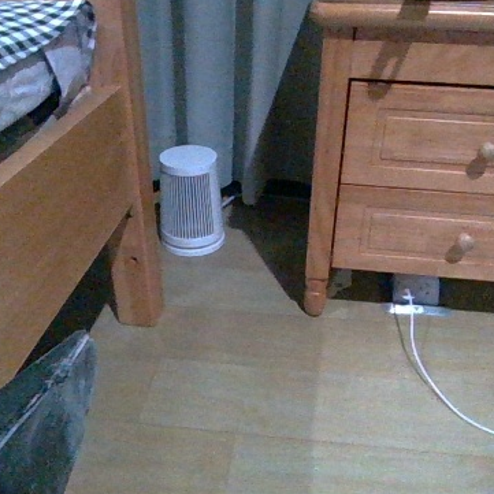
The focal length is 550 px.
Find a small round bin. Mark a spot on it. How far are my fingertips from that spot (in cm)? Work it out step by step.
Where the fingertips would meet: at (311, 356), depth ≈ 10.2 cm
Small round bin: at (192, 227), depth ≈ 103.7 cm
Forward = object depth - fingertip depth = 103.7 - 10.2 = 93.5 cm
Right of the fingertips ≈ -14.4 cm
Down from the fingertips ≈ -4.7 cm
Straight-line distance = sqrt(forward^2 + right^2 + down^2) = sqrt(93.5^2 + (-14.4)^2 + (-4.7)^2) = 94.7 cm
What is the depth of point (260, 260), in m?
1.095
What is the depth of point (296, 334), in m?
0.908
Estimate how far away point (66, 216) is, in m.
0.526
